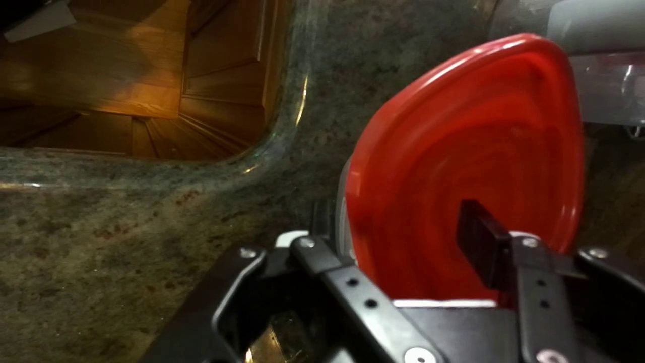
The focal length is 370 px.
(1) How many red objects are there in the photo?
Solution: Just one.
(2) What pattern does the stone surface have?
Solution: It is speckled and mottled in dark, greenish and brownish tones.
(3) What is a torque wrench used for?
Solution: It is used to tighten bolts or nuts to a set amount of torque.
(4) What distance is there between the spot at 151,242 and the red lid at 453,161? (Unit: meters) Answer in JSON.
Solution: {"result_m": 0.174}
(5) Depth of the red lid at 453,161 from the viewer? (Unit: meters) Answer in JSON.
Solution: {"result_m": 0.186}
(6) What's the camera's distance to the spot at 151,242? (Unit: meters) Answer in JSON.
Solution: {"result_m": 0.214}
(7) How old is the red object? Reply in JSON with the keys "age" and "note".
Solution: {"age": null, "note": "The photo can't show how old it is."}
